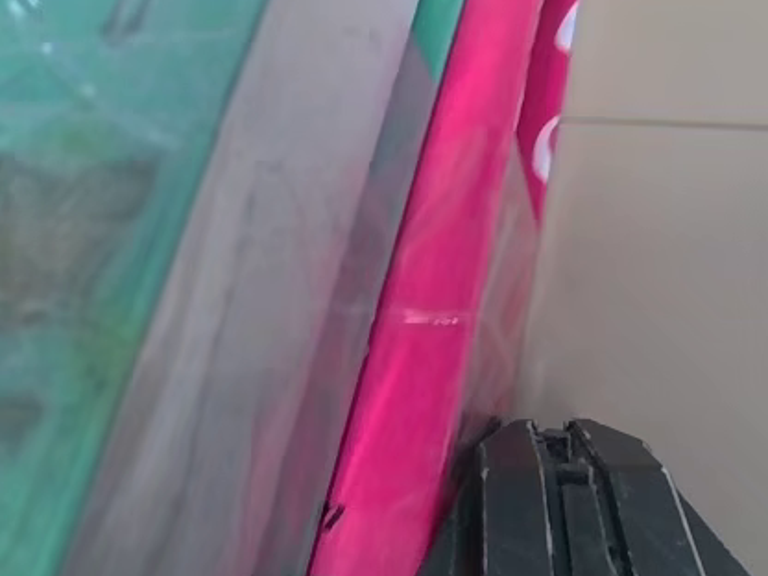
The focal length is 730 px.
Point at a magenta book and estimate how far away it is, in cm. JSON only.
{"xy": [432, 386], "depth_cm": 8.3}
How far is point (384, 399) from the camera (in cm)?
8.4
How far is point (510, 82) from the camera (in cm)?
9.8
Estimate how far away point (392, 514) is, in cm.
7.9
